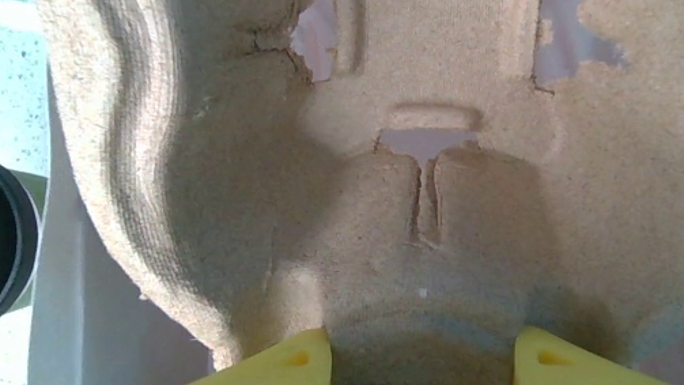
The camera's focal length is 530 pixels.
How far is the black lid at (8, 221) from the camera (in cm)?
24.8
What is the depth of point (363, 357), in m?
0.083
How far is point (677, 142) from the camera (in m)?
0.081
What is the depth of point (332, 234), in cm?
9.5
